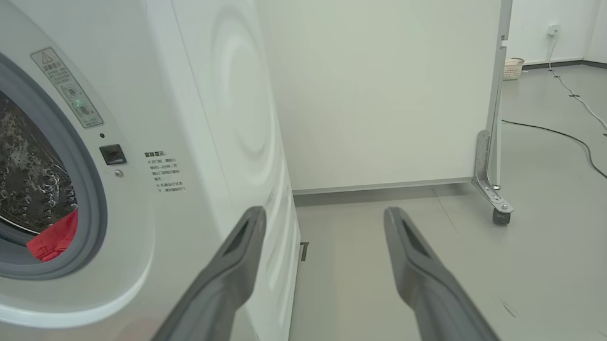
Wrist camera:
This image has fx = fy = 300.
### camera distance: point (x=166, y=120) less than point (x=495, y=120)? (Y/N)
Y.

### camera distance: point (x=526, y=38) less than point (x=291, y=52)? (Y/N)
N.

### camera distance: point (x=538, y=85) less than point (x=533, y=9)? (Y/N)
Y.

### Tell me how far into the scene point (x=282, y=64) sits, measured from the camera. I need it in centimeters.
86.3

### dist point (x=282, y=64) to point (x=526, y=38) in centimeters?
297.9

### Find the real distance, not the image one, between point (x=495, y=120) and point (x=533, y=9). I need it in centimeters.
264.1

